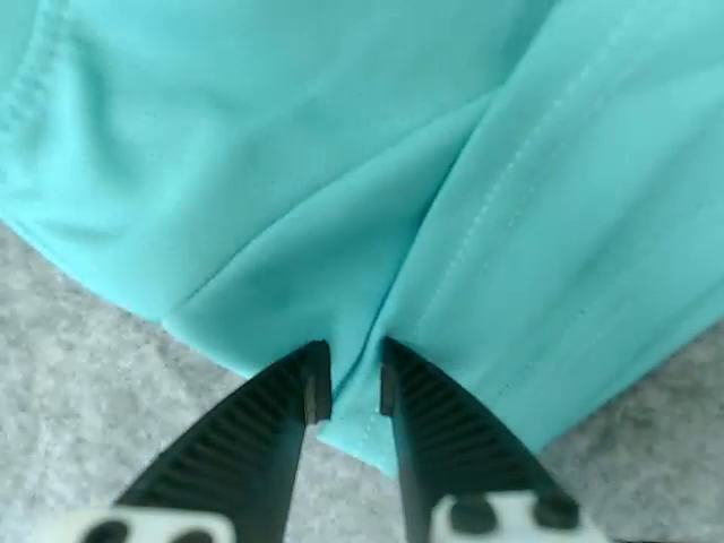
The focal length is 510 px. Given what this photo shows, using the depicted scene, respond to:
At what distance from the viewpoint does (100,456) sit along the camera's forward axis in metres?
0.14

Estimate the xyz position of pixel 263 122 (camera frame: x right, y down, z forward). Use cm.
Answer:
(-1.9, -3.1, 11.1)

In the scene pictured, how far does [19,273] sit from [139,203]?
0.099 feet

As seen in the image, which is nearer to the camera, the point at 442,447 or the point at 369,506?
the point at 442,447

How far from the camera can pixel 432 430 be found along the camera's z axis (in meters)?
0.10

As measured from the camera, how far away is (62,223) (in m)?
0.12

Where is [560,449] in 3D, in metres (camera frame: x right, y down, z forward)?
(0.050, 0.044, 0.125)

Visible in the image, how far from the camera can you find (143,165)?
0.11m

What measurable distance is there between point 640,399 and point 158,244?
116 mm

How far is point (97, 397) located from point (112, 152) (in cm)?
6.0

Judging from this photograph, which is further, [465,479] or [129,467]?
[129,467]

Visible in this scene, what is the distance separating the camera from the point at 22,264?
0.11 meters

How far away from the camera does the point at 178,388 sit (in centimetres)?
12.8

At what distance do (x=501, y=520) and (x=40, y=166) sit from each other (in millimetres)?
114

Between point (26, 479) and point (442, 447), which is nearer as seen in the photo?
point (442, 447)

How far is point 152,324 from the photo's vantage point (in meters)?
0.12

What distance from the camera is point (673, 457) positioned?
12.4 centimetres

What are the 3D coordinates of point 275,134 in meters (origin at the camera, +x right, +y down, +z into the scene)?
(-0.016, -0.029, 0.112)

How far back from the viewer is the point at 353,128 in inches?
4.42

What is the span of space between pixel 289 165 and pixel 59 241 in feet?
0.18

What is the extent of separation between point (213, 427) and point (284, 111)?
6.6 cm
